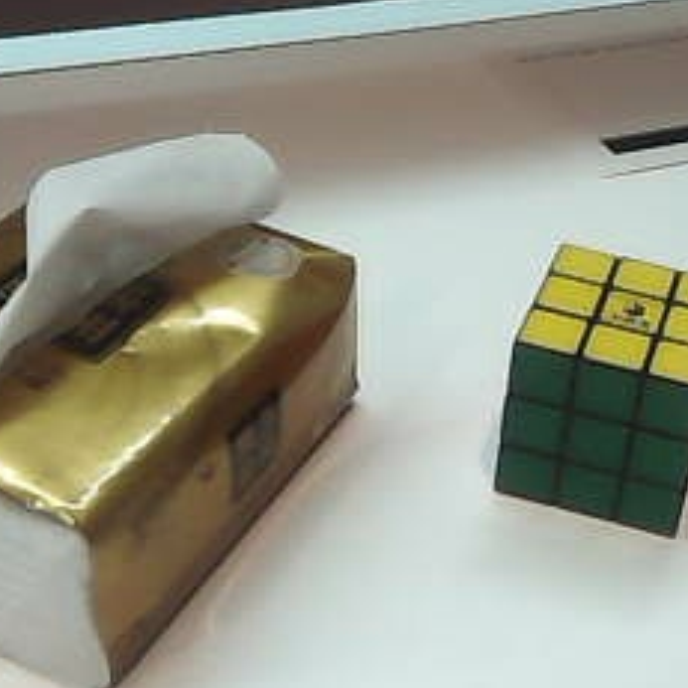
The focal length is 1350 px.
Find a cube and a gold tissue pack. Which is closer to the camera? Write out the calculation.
Cube: pixel (620, 338), depth ≈ 38.2 cm
Gold tissue pack: pixel (46, 531), depth ≈ 31.0 cm
Compare the depths: 31.0 < 38.2
Closer to the camera: gold tissue pack
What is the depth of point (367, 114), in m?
0.59
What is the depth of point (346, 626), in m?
0.36
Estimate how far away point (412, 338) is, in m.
0.47
